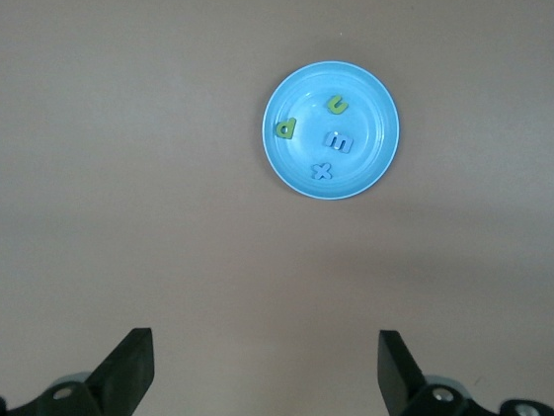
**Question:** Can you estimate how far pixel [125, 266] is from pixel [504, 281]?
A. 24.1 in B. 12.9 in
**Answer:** A. 24.1 in

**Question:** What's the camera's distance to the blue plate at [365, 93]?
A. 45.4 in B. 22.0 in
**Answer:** B. 22.0 in

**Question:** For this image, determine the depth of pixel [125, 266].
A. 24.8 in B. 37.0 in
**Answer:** A. 24.8 in

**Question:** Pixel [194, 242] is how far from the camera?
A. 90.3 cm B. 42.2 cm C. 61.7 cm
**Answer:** C. 61.7 cm

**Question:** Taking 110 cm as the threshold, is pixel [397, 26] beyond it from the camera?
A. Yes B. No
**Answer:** B. No

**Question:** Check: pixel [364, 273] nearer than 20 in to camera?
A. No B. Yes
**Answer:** A. No

